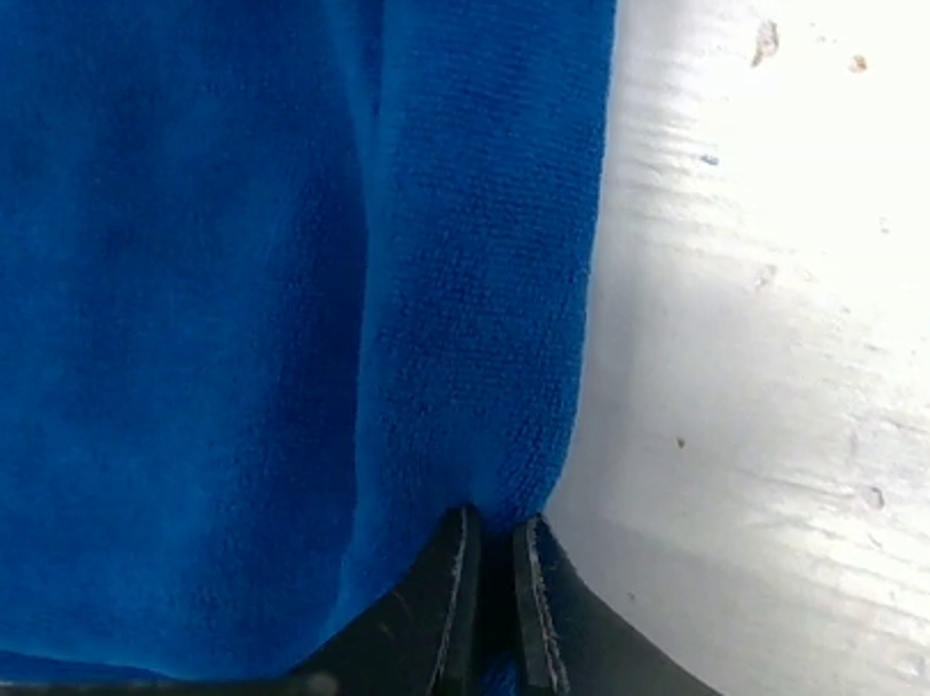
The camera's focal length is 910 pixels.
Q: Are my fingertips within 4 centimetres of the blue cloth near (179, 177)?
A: No.
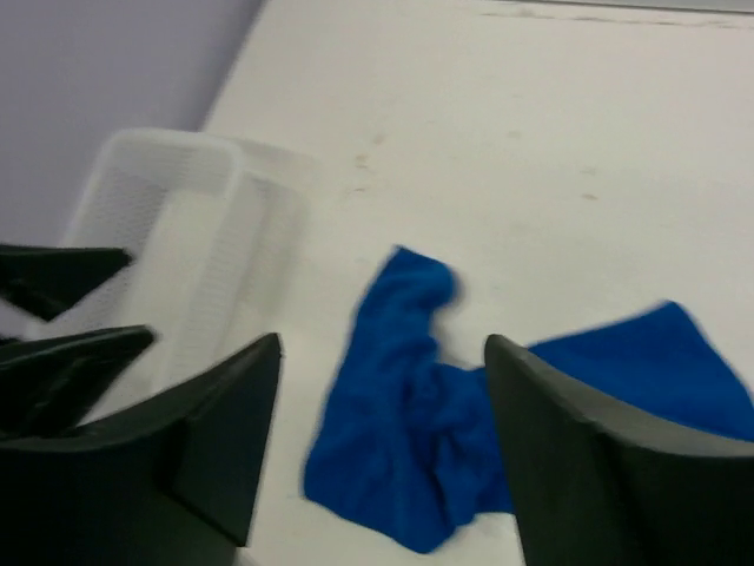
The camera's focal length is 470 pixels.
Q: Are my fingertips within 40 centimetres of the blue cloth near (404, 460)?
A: Yes.
